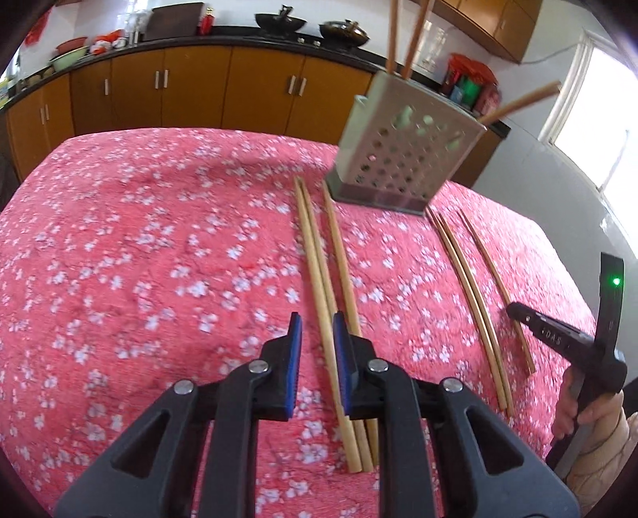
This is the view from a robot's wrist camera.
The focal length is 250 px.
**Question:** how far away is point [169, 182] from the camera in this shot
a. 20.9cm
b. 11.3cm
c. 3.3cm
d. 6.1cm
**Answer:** a

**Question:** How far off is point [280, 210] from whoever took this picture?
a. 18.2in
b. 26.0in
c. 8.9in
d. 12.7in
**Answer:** c

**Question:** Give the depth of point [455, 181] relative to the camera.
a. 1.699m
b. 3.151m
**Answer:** a

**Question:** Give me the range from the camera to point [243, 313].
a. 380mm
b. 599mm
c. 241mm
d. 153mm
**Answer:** d

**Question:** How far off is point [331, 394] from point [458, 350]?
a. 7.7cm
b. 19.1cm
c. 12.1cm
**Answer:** c

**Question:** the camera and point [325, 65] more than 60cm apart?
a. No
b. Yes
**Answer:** b

